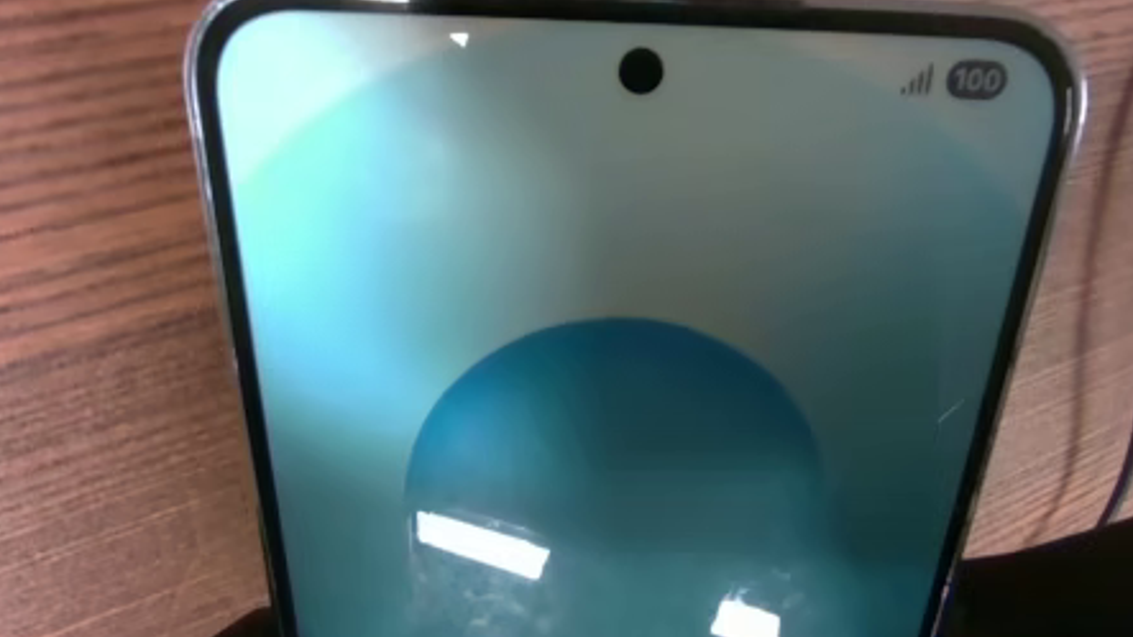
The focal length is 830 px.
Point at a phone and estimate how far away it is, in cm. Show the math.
Location: (625, 228)
Edge pixels: (244, 396), (1001, 396)
Span in pixels = 1001 - 244 = 757 px
True span: about 6.9 cm
Depth = focal length * true span / span in pixels = 830 * 6.9 / 757 = 7.6 cm
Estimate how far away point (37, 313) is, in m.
0.10
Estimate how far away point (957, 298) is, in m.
0.07
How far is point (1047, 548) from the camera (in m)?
0.12
